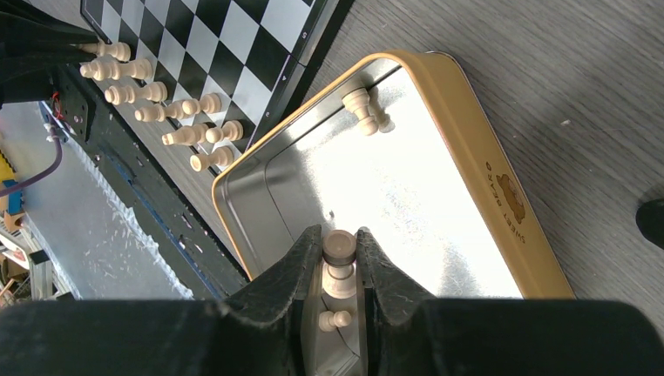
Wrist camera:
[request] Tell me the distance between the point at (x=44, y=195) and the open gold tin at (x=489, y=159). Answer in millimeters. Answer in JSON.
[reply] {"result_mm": 784}
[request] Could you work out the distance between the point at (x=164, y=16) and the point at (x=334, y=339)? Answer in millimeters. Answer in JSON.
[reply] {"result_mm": 303}
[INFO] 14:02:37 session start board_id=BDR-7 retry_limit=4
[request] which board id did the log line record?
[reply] The log line records board id BDR-7.
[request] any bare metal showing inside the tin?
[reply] Yes, it's shiny silver inside.
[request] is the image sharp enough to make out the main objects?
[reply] Yes, the main objects are reasonably sharp and easy to make out.
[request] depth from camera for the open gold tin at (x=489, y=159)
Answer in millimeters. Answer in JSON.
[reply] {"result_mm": 181}
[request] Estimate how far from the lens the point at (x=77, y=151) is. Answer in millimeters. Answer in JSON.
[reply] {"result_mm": 550}
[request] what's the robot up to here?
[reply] Moving chess pieces, with the tin and board in play
